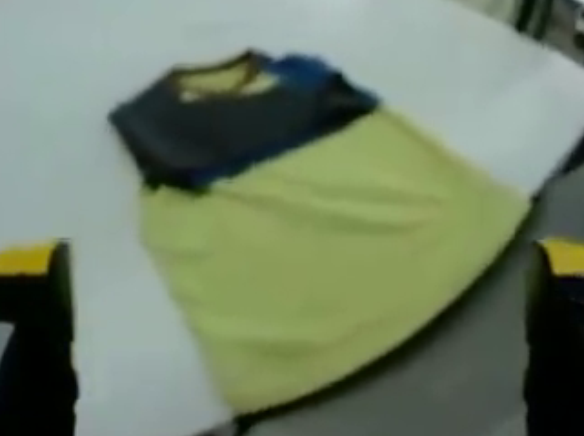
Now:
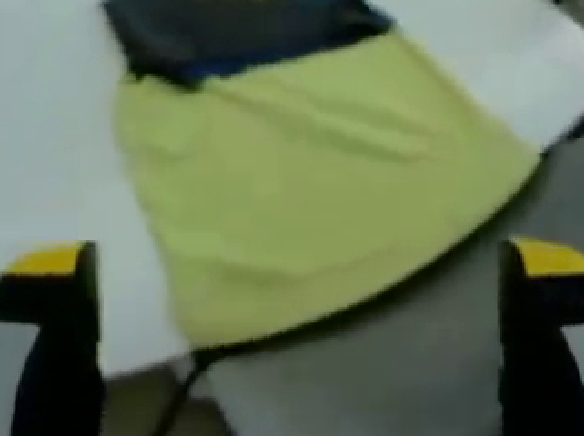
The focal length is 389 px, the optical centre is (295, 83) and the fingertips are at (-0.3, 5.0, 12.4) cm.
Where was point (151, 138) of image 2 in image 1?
[174, 244]
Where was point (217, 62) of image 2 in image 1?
[222, 165]
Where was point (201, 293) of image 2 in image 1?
[237, 369]
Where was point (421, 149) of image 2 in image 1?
[417, 219]
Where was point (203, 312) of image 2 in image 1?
[242, 384]
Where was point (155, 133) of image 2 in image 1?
[176, 238]
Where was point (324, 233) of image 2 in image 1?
[338, 305]
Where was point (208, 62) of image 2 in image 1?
[214, 166]
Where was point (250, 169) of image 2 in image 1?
[264, 259]
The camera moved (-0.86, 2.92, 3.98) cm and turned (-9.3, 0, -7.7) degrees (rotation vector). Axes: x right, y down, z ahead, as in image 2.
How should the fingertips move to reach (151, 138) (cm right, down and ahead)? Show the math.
Same point in image 1: (174, 244)
Lens distortion: too large to triangulate
Depth by eye ≈ 28.6 cm
Right of the camera ≈ -11.2 cm
Down from the camera ≈ 4.3 cm
From the fingertips = (right, down, depth) − fingertips = (-11.2, 4.3, 28.6) − (-0.3, 5.0, 12.4) = (-10.9, -0.7, 16.2) cm
Between the fingers? no
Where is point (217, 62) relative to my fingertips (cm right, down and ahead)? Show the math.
Same point in image 1: (222, 165)
Lens distortion: too large to triangulate
Depth by eye ≈ 36.2 cm
Right of the camera = (x − centre x) × depth ÷ focal length = (217 − 295) × 36.2 ÷ 389 = -7.3 cm
Down from the camera = (y − centre y) × depth ÷ focal length = (62 − 83) × 36.2 ÷ 389 = -2.0 cm
From the fingertips = (right, down, depth) − fingertips = (-7.3, -2.0, 36.2) − (-0.3, 5.0, 12.4) = (-7.0, -7.0, 23.8) cm
Between the fingers? no
